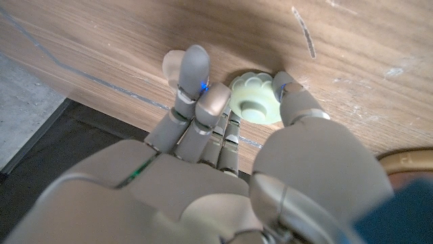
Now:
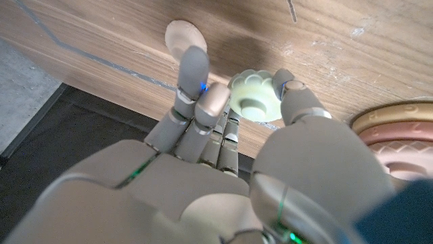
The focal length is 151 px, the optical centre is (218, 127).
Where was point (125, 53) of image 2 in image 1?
[124, 77]
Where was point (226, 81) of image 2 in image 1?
hidden
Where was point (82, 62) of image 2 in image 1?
[83, 81]
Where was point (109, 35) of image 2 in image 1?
[107, 60]
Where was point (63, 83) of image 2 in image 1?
[67, 98]
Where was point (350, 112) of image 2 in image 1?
[374, 150]
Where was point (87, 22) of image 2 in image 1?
[84, 47]
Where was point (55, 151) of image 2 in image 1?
[55, 168]
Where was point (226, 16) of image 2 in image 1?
[231, 48]
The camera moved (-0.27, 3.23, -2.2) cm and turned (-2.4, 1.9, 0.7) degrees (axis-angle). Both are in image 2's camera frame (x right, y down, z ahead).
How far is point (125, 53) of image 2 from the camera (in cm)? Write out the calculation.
Same point in image 1: (124, 77)
Lens distortion: small, but non-square pixels can throw off triangulation
Depth ≈ 25.3 cm
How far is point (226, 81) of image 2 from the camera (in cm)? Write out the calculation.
Same point in image 1: hidden, so can't triangulate
Depth ≈ 22.7 cm
